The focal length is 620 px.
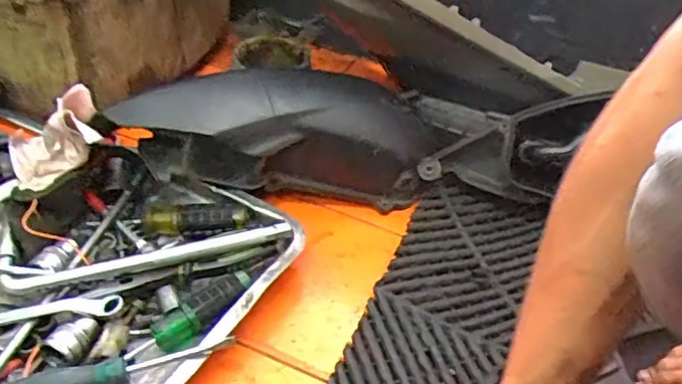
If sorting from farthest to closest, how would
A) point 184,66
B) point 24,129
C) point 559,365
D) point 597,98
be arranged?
point 184,66, point 24,129, point 597,98, point 559,365

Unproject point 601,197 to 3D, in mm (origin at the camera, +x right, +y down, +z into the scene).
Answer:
(129, 3, 307)

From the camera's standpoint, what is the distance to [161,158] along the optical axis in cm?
63.1

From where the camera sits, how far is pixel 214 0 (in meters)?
0.82

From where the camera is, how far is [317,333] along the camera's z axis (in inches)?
22.13

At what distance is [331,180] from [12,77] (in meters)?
0.39

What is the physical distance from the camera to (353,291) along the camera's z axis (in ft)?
1.97

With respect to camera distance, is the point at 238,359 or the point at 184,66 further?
the point at 184,66

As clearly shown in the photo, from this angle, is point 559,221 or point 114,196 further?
point 114,196

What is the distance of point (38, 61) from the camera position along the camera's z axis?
0.69 meters

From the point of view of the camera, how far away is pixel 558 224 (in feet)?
1.08

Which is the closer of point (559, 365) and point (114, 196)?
point (559, 365)

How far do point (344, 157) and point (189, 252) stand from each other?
0.640 feet

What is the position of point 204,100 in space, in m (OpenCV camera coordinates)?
(-0.144, -0.097, 0.653)

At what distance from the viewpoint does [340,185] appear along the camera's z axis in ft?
2.20

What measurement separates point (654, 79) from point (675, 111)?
2.0 centimetres

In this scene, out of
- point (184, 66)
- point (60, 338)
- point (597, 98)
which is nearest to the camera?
point (60, 338)

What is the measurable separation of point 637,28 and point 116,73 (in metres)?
0.66

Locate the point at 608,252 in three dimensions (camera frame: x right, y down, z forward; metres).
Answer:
(0.132, 0.030, 0.307)

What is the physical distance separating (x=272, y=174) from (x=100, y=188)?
7.28 inches

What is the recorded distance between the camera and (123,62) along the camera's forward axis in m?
0.74

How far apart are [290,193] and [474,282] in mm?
212

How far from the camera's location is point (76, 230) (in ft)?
2.03
